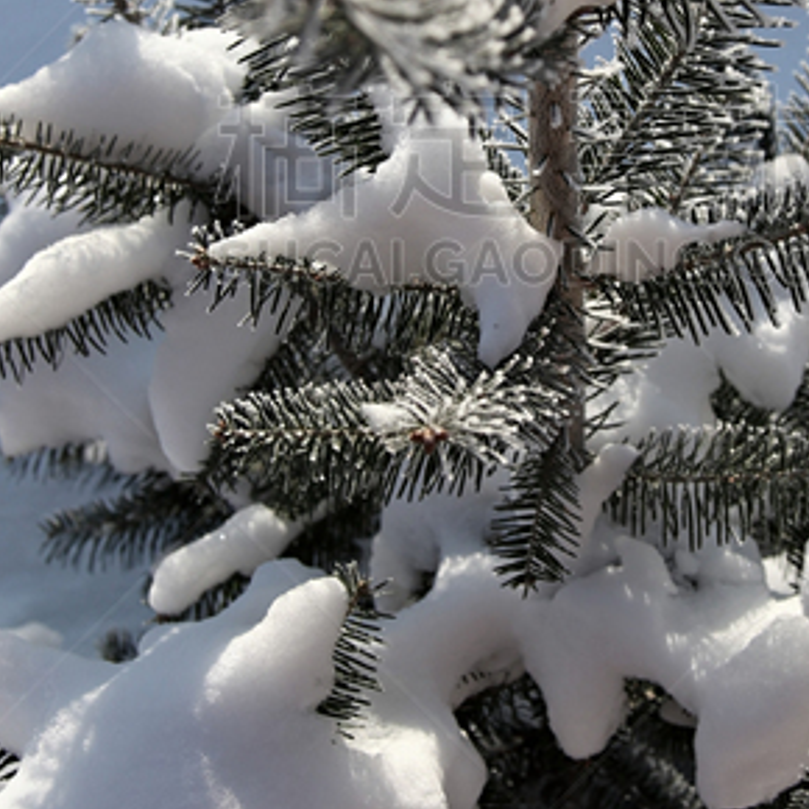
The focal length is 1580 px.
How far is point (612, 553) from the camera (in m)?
0.741
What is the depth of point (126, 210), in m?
0.769
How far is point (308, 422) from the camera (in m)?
0.631
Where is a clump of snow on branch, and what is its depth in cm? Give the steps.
Pixel: (425, 227)
Endpoints: (216, 241), (556, 260)
Span in the image = √((556 − 216)² + (260 − 241)²) = 341 px
Real span ≈ 13.9 cm
Depth = focal length × real span / span in the image = 1580 × 13.9 / 341 = 64.4 cm
